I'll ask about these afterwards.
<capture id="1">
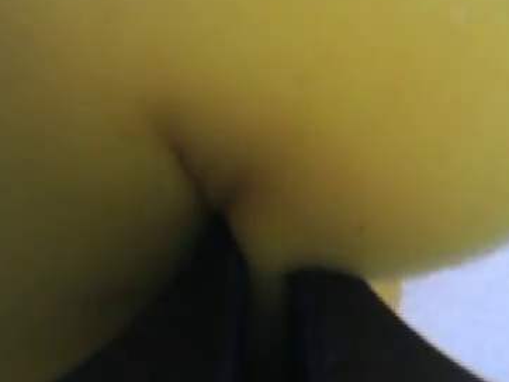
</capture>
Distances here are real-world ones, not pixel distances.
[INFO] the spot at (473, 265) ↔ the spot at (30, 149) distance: 9 cm
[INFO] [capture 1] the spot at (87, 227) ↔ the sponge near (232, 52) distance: 4 cm
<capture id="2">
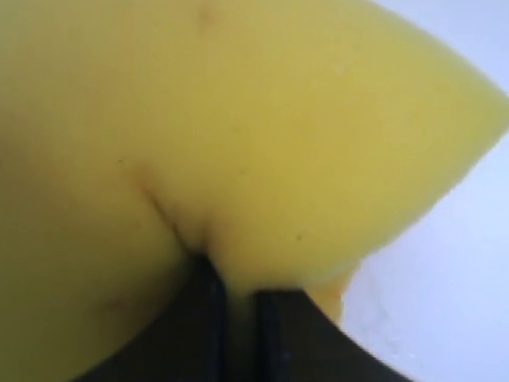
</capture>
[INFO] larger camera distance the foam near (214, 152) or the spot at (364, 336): The spot at (364, 336)
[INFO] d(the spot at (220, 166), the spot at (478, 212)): 7 cm
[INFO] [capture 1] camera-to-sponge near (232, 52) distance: 13 cm
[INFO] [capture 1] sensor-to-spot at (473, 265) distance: 15 cm
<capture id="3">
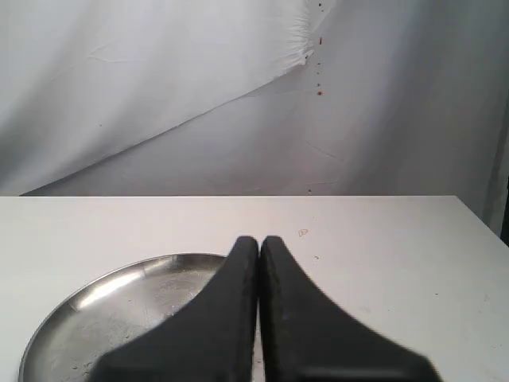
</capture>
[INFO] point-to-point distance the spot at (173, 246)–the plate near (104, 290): 12 cm
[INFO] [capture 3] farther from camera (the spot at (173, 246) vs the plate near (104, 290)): The spot at (173, 246)
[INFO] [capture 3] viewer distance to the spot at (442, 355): 38 cm
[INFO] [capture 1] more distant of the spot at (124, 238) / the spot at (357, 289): The spot at (124, 238)
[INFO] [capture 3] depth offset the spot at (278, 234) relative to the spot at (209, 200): -11 cm
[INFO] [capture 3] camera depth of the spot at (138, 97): 77 cm
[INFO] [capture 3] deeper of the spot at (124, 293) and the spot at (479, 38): The spot at (479, 38)
